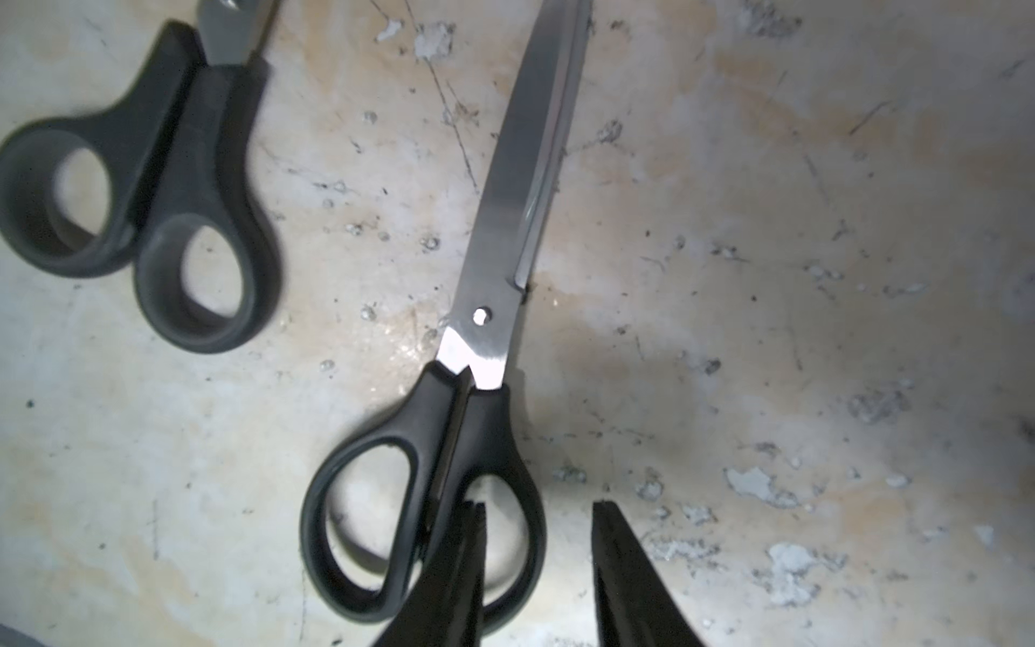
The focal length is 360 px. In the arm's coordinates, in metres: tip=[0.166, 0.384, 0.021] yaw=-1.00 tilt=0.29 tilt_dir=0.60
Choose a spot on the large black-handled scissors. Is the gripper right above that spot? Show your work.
Large black-handled scissors: pixel (167, 140)
Going straight down, the gripper lands at: (540, 513)
Offset right in the picture ≈ -0.089 m
Offset up in the picture ≈ 0.091 m
Picture right, in the arm's axes = (cos(yaw), sin(yaw)) = (cos(-1.00), sin(-1.00)) = (0.540, -0.841)
Picture up, in the arm's axes = (-sin(yaw), cos(yaw)) = (0.841, 0.540)
Move = offset right * picture right + offset up * picture up = -0.089 * (0.540, -0.841) + 0.091 * (0.841, 0.540) = (0.028, 0.124) m
New position = tip + move = (0.166, 0.384) + (0.028, 0.124) = (0.194, 0.508) m
Length of the move = sqrt(0.028^2 + 0.124^2) = 0.127 m
Lined up (within 0.02 m)? 0.127 >= 0.02, so no
